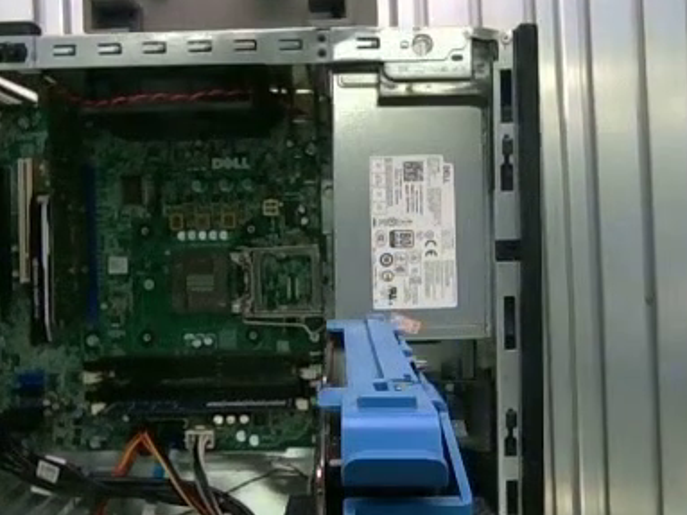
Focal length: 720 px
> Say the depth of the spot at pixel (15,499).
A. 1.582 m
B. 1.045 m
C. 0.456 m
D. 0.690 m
C
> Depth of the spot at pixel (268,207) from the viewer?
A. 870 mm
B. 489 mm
B
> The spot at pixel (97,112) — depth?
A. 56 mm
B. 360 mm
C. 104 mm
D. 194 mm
B
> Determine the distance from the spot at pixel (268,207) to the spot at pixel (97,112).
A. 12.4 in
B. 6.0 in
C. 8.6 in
B
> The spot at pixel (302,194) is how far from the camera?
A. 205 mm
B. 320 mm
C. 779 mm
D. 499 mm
D
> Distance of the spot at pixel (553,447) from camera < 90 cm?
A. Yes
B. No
A
